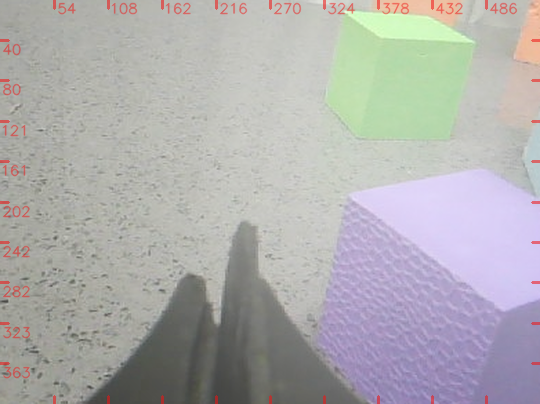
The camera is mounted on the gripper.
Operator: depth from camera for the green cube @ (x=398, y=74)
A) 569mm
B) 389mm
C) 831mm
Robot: B)
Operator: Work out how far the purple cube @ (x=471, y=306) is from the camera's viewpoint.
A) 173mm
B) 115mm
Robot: A)
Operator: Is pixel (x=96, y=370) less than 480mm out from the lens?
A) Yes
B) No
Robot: A)
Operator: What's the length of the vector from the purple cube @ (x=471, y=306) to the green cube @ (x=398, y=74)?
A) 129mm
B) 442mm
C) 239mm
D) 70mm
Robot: C)
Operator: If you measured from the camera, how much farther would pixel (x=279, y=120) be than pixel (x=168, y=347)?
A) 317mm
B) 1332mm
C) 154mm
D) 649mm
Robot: A)
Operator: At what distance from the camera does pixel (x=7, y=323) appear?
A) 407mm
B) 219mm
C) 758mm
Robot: B)
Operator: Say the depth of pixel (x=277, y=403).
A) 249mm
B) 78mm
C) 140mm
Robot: B)
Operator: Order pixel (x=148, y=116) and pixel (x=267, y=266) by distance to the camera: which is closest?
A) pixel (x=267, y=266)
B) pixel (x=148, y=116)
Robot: A)
